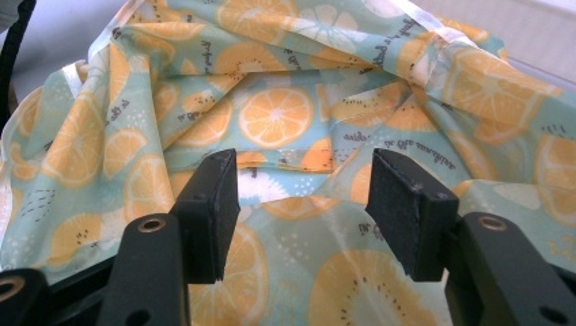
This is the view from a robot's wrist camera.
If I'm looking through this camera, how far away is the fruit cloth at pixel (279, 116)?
Looks like 19.3 centimeters.
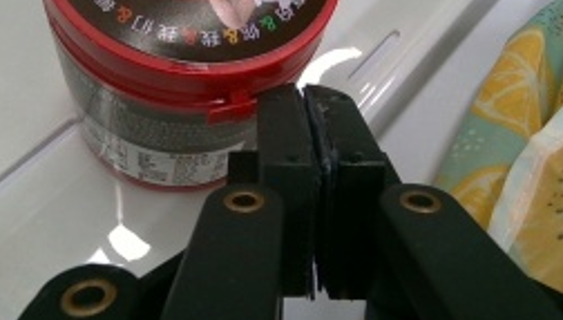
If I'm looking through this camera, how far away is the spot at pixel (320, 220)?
Looks like 8.6 centimeters.
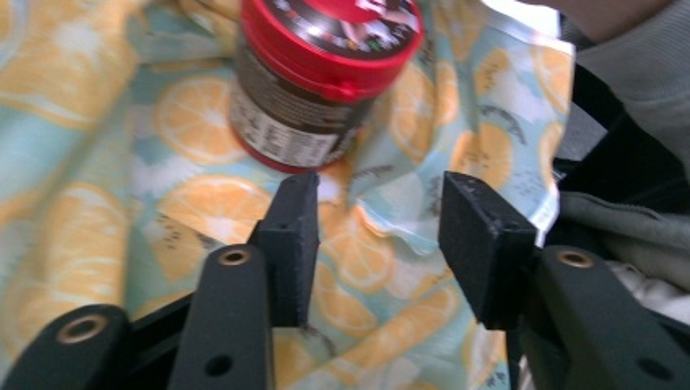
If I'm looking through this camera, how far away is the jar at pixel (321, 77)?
Looks like 11.4 centimeters.
